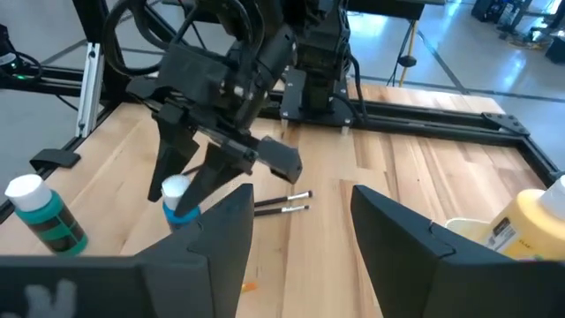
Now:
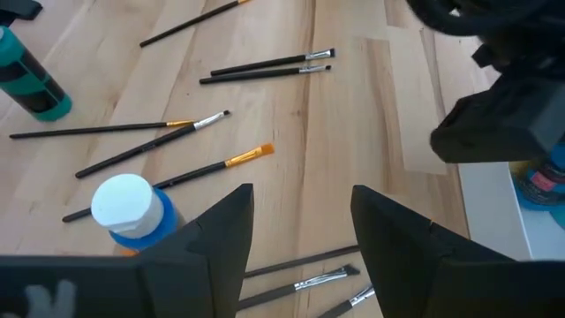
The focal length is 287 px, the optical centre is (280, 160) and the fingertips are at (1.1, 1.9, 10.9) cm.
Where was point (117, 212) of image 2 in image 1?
out of view
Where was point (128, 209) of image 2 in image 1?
out of view
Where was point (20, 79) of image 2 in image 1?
[53, 228]
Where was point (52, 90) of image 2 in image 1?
[75, 233]
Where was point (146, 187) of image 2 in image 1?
out of view
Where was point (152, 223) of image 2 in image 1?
out of view
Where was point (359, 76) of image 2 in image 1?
[333, 214]
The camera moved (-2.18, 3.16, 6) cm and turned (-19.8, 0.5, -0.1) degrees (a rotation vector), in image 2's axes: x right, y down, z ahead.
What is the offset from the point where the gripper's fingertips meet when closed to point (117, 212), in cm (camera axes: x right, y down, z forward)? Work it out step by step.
Same point in image 1: out of view, so can't triangulate
Estimated depth ≈ 13.1 cm
Right of the camera = (x − centre x) × depth ÷ focal length = (117 − 280) × 13.1 ÷ 287 = -7.4 cm
Down from the camera = (y − centre y) × depth ÷ focal length = (212 − 160) × 13.1 ÷ 287 = 2.4 cm
From the fingertips = (right, down, depth) − fingertips = (-7.4, 2.4, 13.1) − (1.1, 1.9, 10.9) = (-8.5, 0.5, 2.2) cm
Between the fingers? no
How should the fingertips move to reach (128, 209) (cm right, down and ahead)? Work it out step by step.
Same point in image 1: out of view, so can't triangulate
Estimated depth ≈ 13.2 cm
Right of the camera = (x − centre x) × depth ÷ focal length = (128 − 280) × 13.2 ÷ 287 = -7.0 cm
Down from the camera = (y − centre y) × depth ÷ focal length = (209 − 160) × 13.2 ÷ 287 = 2.3 cm
From the fingertips = (right, down, depth) − fingertips = (-7.0, 2.3, 13.2) − (1.1, 1.9, 10.9) = (-8.1, 0.4, 2.3) cm
Between the fingers? no
